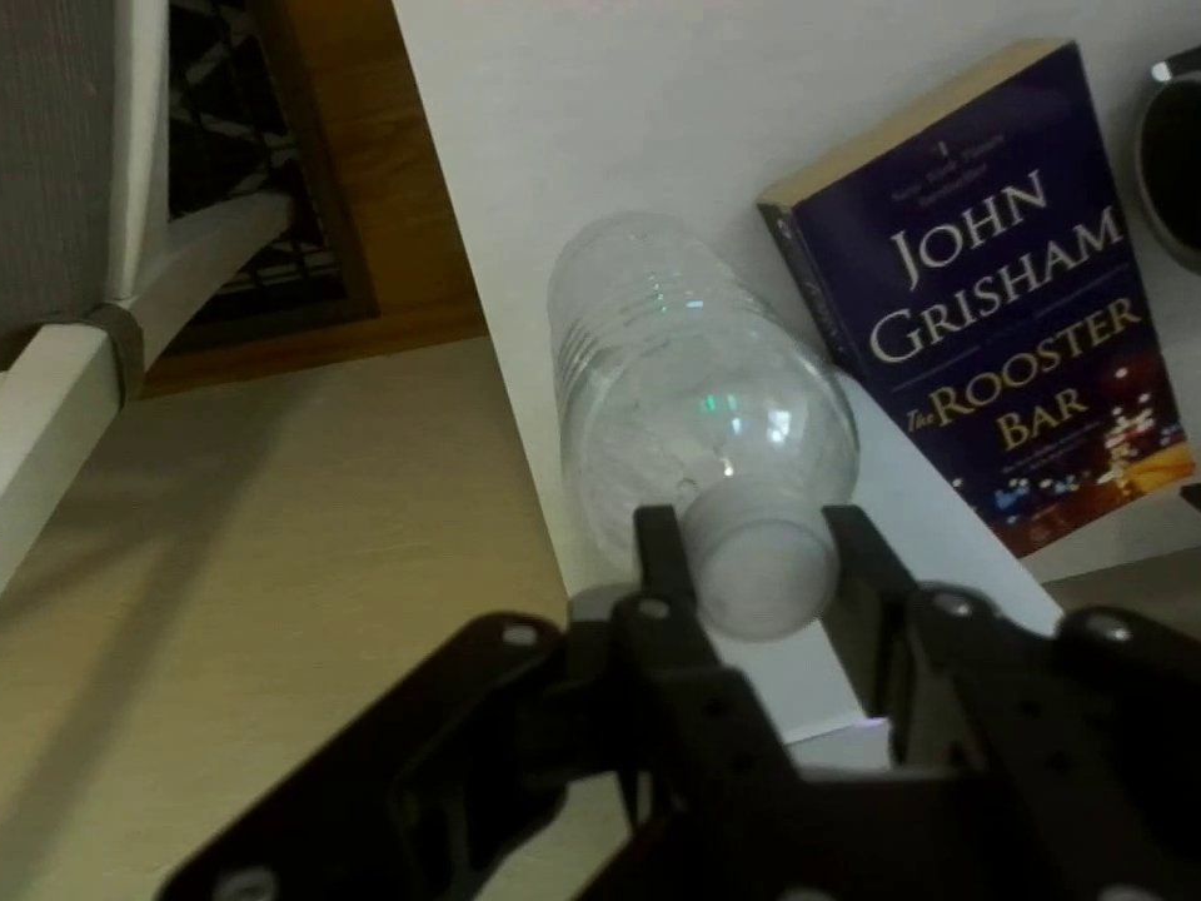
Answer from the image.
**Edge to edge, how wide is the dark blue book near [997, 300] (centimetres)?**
10.5 cm

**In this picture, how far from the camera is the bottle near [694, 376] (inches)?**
7.5 in

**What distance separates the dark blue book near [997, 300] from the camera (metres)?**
0.334 m

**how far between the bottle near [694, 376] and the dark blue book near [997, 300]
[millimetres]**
196 mm

